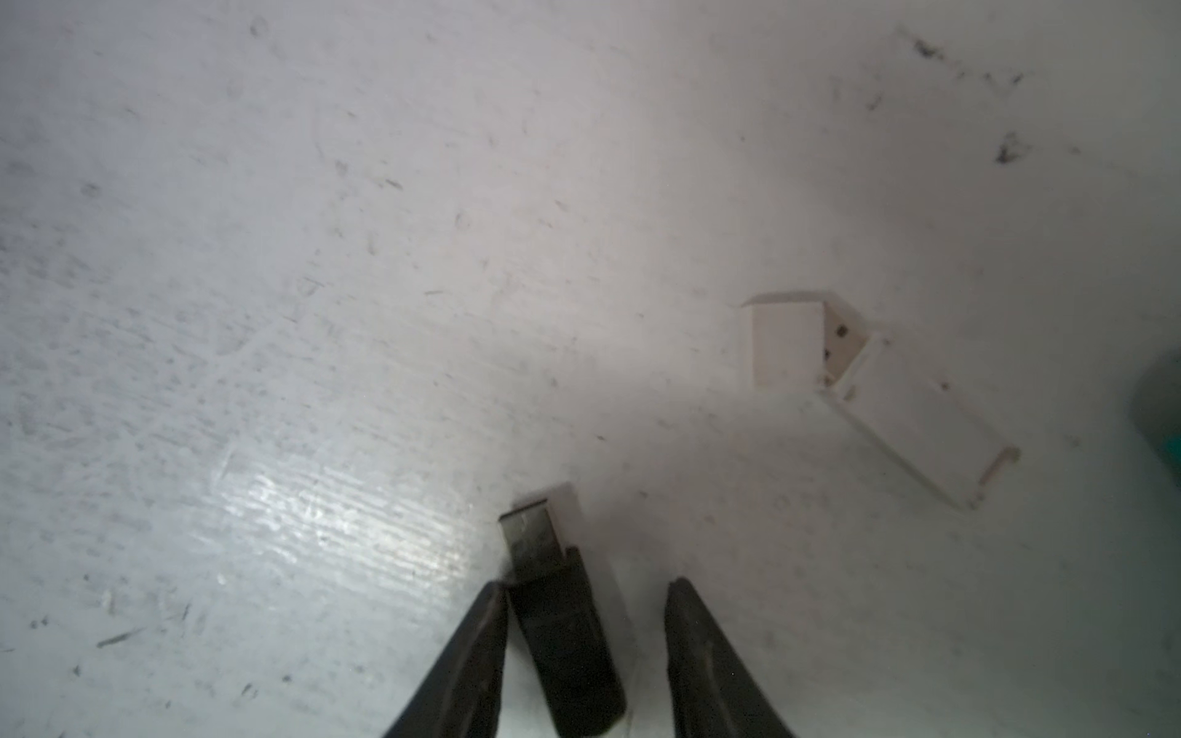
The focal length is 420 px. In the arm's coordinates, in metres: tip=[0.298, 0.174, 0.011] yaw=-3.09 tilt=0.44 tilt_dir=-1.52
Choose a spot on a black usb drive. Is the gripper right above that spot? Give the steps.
Black usb drive: at (567, 628)
Where the gripper would land: (589, 602)
Gap right in the image ≈ -0.005 m
Gap up in the image ≈ -0.005 m
Image right, in the arm's axes = (cos(yaw), sin(yaw)) = (cos(-3.09), sin(-3.09)) = (-0.999, -0.052)
Image up, in the arm's axes = (-sin(yaw), cos(yaw)) = (0.052, -0.999)
Move = gap right * image right + gap up * image up = -0.005 * (-0.999, -0.052) + (-0.005) * (0.052, -0.999) = (0.005, 0.005) m
Target = tip + move = (0.298, 0.174) + (0.005, 0.005) = (0.303, 0.179) m
Distance to move = sqrt(0.005^2 + 0.005^2) = 0.007 m
Lined up (within 0.02 m)? 0.007 < 0.02, so yes
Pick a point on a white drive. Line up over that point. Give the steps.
White drive: at (896, 404)
Where the gripper would land: (589, 602)
Gap right in the image ≈ 0.066 m
Gap up in the image ≈ 0.043 m
Image right, in the arm's axes = (cos(yaw), sin(yaw)) = (cos(-3.09), sin(-3.09)) = (-0.999, -0.052)
Image up, in the arm's axes = (-sin(yaw), cos(yaw)) = (0.052, -0.999)
Move = gap right * image right + gap up * image up = 0.066 * (-0.999, -0.052) + 0.043 * (0.052, -0.999) = (-0.064, -0.046) m
Target = tip + move = (0.298, 0.174) + (-0.064, -0.046) = (0.234, 0.128) m
Distance to move = sqrt((-0.064)^2 + (-0.046)^2) = 0.079 m
Lined up before moving (within 0.02 m)? 0.079 >= 0.02, so no
